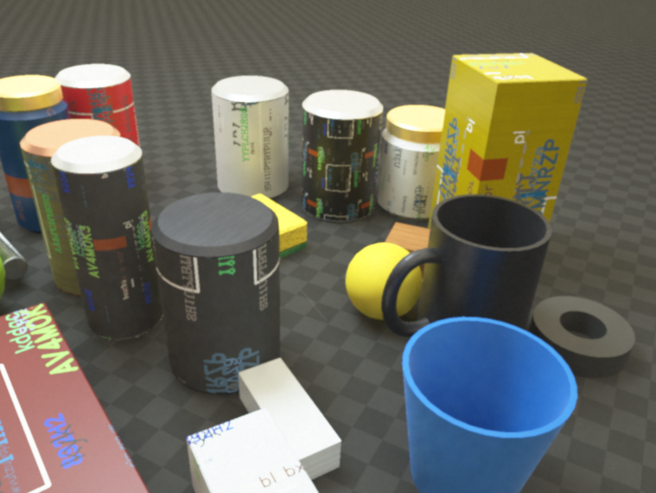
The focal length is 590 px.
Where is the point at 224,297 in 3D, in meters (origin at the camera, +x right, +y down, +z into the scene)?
(-0.058, 0.028, 0.333)

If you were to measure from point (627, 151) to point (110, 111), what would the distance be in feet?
2.05

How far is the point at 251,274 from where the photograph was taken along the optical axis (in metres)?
0.33

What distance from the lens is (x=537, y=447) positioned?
0.27 m

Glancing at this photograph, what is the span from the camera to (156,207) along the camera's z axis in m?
0.59

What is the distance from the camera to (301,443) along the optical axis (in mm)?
319

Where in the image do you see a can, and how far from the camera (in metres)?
(110, 234), 0.369 metres

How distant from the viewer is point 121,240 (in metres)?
0.37

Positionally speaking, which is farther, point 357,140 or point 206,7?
point 206,7

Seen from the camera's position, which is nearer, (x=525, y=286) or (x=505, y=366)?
(x=505, y=366)

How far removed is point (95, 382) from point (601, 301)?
15.16 inches

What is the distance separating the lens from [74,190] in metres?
0.35

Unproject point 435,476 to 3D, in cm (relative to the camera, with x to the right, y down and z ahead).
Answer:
(5.4, 11.5, 29.6)

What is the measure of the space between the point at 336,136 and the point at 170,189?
0.20 metres

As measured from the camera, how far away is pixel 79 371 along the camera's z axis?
337mm

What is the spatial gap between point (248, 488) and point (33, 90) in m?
0.37

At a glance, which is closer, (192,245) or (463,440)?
(463,440)

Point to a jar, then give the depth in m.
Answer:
[410, 161], 0.547 m

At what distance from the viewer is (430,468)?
0.29 metres

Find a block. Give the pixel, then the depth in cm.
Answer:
[291, 415], 33.6 cm
